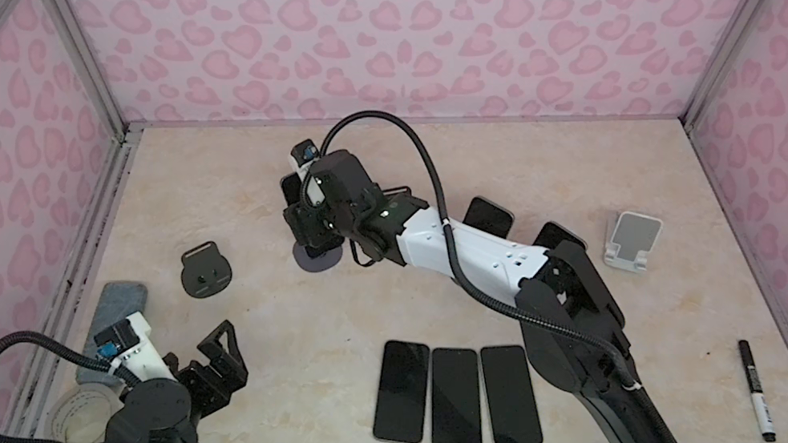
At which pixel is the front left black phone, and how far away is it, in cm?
(455, 370), 89.0 cm
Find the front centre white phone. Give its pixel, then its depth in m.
(514, 416), 0.848 m
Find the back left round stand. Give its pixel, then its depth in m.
(325, 260), 1.007 m
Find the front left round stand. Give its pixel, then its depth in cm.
(204, 273), 96.1 cm
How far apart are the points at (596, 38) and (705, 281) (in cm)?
47.1
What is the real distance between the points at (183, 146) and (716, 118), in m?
1.07
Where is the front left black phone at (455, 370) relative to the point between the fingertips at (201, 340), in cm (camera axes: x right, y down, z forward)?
33.4, 8.7, 15.0
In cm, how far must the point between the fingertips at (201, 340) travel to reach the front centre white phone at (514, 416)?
44.7
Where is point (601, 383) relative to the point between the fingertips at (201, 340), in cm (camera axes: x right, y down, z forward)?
43.8, 0.3, -14.5
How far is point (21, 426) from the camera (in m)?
0.89
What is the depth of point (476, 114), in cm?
126.1
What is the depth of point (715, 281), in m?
1.01
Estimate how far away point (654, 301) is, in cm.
97.7
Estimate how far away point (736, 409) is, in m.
0.86
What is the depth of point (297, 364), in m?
0.91
